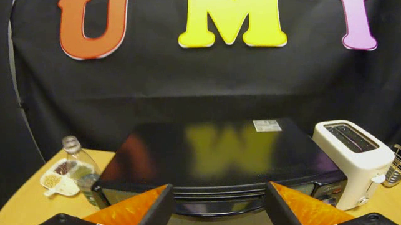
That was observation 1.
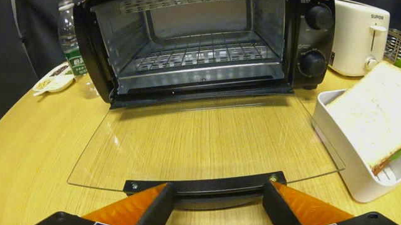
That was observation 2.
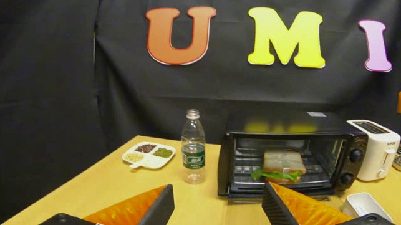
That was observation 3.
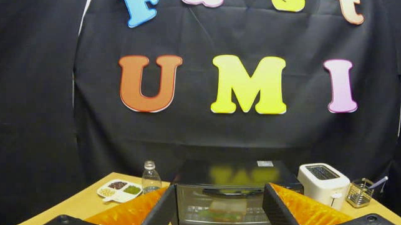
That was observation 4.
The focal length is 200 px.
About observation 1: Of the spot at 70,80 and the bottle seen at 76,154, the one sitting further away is the spot at 70,80.
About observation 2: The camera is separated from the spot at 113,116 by 30.1 centimeters.
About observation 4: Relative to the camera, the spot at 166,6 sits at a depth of 86.7 centimeters.
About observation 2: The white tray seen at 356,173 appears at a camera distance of 12.8 centimeters.
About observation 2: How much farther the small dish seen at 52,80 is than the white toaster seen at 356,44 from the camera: 18.5 centimeters.
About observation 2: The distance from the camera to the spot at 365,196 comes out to 11.6 centimeters.
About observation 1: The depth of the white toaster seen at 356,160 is 24.6 centimeters.
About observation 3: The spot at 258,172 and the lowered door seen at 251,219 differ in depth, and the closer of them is the lowered door seen at 251,219.
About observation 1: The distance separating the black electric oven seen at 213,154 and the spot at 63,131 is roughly 69.6 centimeters.
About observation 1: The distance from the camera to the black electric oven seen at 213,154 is 26.4 centimeters.
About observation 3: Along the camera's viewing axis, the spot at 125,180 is 48.0 centimeters out.
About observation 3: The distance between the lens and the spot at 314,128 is 38.2 centimeters.
